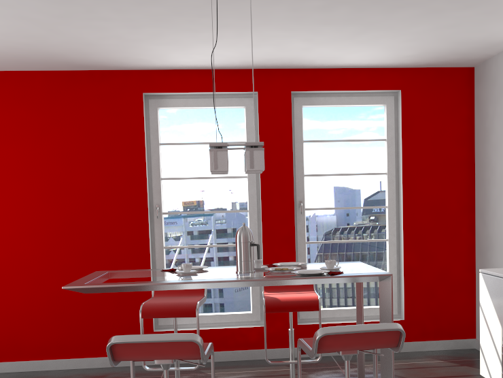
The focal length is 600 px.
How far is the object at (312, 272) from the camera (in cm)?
328.2
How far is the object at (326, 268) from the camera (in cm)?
348.1
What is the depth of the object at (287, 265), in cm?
379.3
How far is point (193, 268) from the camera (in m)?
3.724
